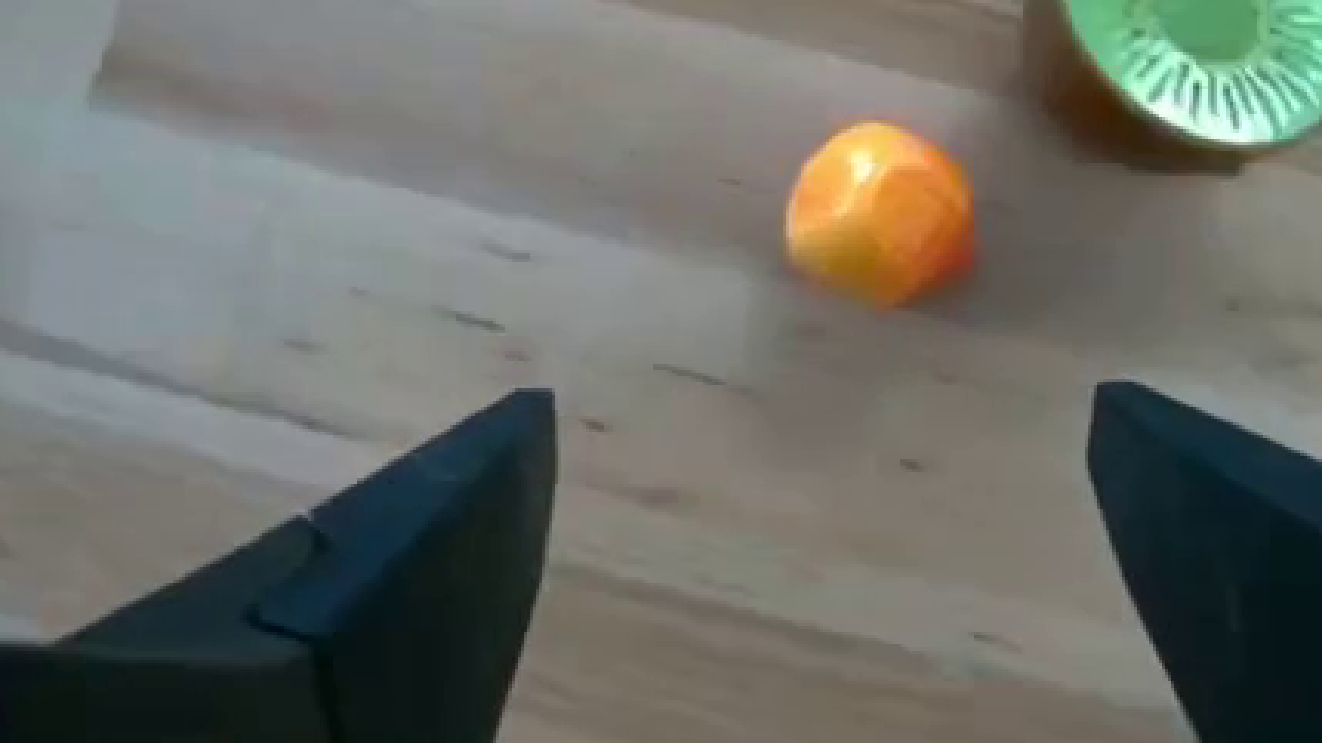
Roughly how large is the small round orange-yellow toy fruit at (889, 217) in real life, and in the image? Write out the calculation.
Real size ≈ 3.2 cm
Opposite edges: (801, 173), (972, 259)
Apparent size = √((972 - 801)² + (259 - 173)²) = 191 px
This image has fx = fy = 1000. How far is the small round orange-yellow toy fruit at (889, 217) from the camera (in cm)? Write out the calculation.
Depth = focal length × real size / apparent size = 1000 × 3.2 / 191 = 16.8 cm
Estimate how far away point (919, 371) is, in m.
0.183
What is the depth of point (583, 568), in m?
0.178
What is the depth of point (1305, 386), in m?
0.185
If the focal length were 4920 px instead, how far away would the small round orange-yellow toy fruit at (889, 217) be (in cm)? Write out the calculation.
Depth = focal length × real size / apparent size = 4920 × 3.2 / 191 = 82.4 cm
